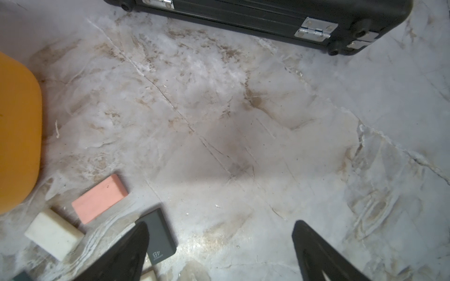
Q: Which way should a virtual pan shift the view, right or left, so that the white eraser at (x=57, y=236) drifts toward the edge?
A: right
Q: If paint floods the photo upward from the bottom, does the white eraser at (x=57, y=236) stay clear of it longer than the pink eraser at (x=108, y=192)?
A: no
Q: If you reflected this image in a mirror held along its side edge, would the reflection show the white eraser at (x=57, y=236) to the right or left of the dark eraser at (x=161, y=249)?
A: right
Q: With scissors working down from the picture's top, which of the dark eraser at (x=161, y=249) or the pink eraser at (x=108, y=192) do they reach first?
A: the pink eraser
